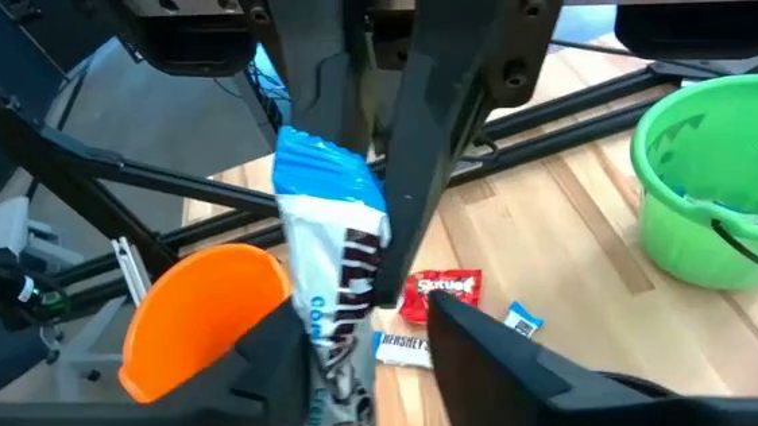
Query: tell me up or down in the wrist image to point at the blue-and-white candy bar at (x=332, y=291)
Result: Up.
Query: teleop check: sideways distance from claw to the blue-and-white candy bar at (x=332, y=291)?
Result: Left: 0.5 inches.
